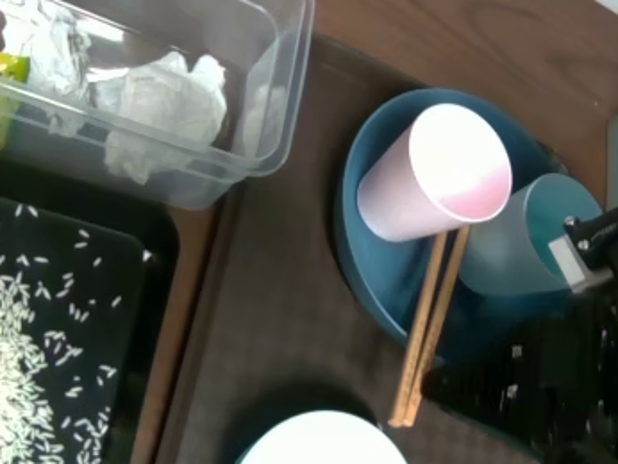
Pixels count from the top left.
Do you know how wide the pink cup is, in centimetres?

7.0

Longest visible extent of the pink cup, in centimetres?

9.8

Next, the distance between the chopstick at pixel (434, 297) and the pink cup at pixel (434, 186). Measure in centimetres.

8.1

